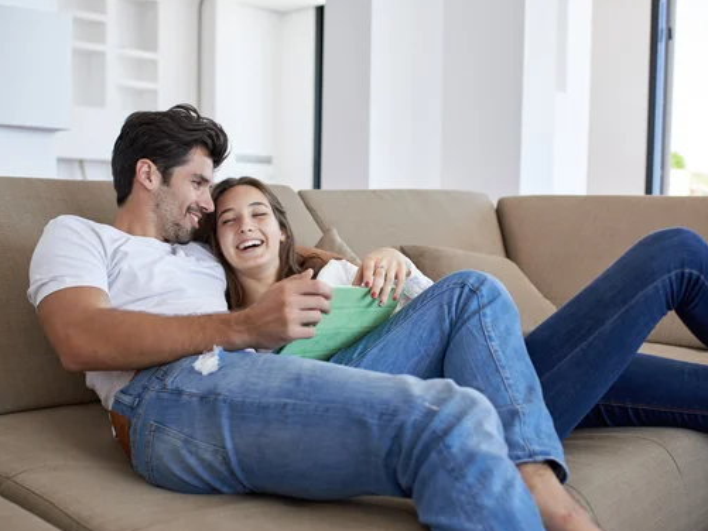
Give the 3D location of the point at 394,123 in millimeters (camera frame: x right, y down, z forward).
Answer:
(217, -752, 4568)

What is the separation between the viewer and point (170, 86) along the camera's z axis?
7.29 m

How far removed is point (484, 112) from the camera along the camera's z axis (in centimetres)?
428

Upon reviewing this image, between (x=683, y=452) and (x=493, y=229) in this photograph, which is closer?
(x=683, y=452)

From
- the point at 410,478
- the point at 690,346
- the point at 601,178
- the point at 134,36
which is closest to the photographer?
the point at 410,478

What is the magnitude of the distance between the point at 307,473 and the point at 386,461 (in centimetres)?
11

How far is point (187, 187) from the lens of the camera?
171 cm

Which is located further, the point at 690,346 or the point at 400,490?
the point at 690,346

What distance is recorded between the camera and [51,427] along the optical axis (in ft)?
4.97

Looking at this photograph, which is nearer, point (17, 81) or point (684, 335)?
point (684, 335)

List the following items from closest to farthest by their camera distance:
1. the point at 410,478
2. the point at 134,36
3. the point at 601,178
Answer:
the point at 410,478 → the point at 601,178 → the point at 134,36

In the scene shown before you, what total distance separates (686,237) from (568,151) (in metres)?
3.46

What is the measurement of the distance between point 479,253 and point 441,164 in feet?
6.40

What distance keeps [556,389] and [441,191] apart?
1.43 meters

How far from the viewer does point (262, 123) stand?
7.77 meters

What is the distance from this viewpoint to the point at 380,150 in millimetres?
4524

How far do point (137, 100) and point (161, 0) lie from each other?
853mm

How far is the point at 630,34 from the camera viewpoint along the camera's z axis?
18.0 ft

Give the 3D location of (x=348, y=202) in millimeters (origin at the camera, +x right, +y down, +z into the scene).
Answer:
(-16, -181, 2481)

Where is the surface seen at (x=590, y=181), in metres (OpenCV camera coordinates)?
(1.58, -0.56, 5.80)

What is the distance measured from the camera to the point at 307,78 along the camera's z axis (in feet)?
25.8

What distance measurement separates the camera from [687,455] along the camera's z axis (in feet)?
5.14

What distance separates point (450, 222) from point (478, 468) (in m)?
1.76
